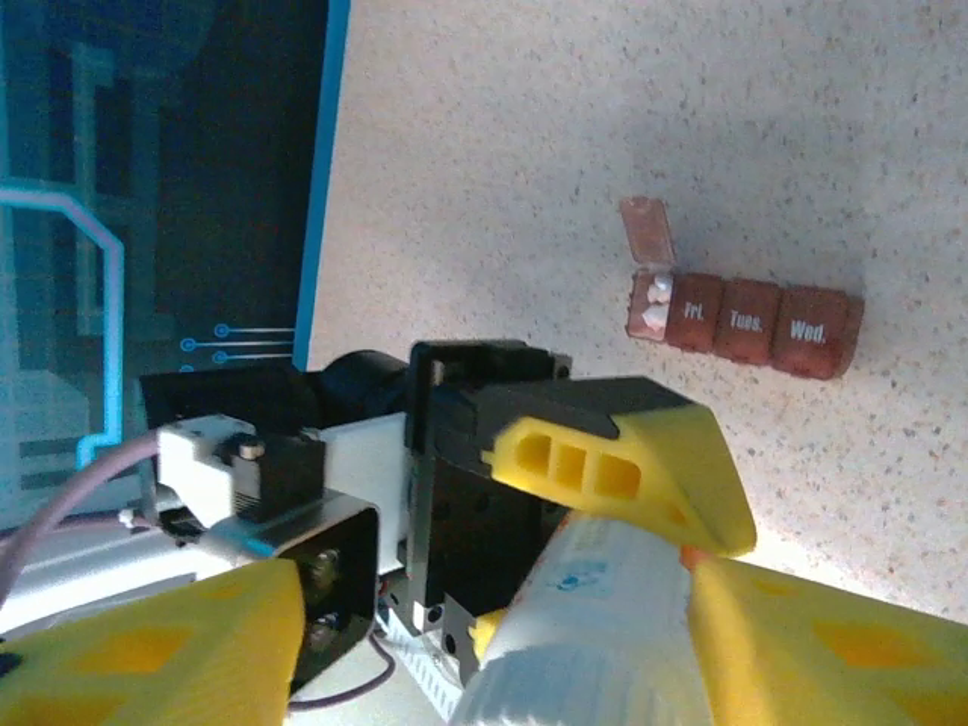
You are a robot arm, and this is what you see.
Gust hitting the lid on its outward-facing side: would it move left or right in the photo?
left
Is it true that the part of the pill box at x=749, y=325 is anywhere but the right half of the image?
no
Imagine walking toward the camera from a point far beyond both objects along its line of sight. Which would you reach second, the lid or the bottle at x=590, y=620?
the bottle
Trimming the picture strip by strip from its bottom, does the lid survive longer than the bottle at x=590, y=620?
yes
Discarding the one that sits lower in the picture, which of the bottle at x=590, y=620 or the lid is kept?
the lid
